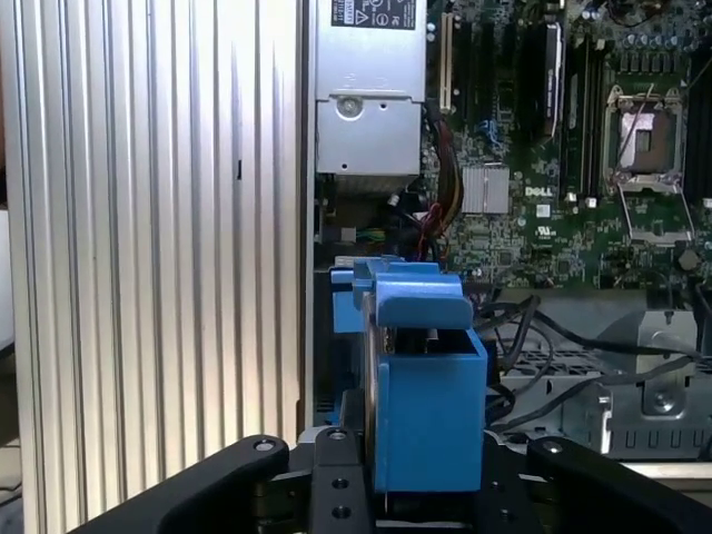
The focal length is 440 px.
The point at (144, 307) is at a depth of 41.6 centimetres.
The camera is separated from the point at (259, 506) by 10.1 centimetres.
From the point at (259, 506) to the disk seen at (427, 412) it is 4.7 centimetres.
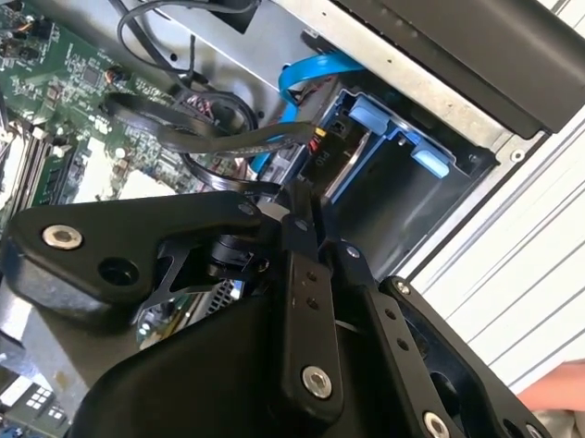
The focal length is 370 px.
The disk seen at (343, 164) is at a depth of 17.0 centimetres.
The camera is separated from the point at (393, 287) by 11.6 centimetres.
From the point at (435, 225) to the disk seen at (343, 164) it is 4.9 centimetres.
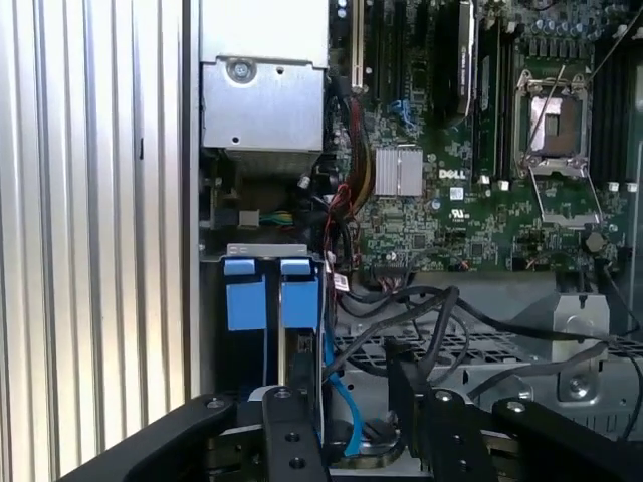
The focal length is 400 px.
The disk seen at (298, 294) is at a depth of 22.3 centimetres.
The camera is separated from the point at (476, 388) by 29.1 centimetres.
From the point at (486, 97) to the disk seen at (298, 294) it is 26.1 centimetres.
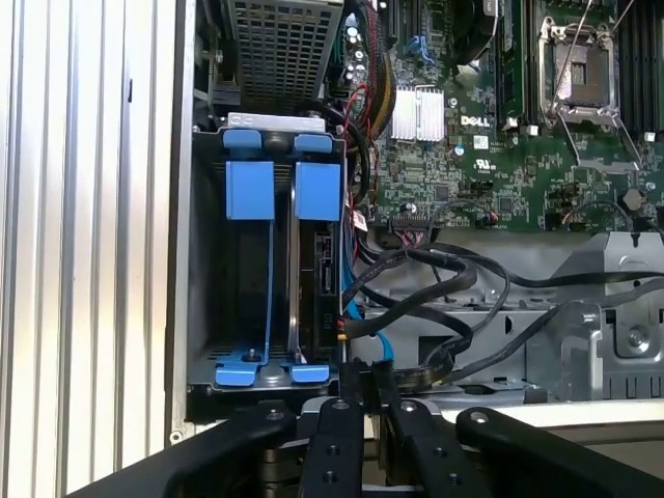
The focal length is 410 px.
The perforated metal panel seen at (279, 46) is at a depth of 22.0 centimetres.
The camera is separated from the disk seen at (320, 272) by 19.1 centimetres.
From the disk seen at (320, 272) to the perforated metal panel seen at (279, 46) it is 12.6 centimetres.
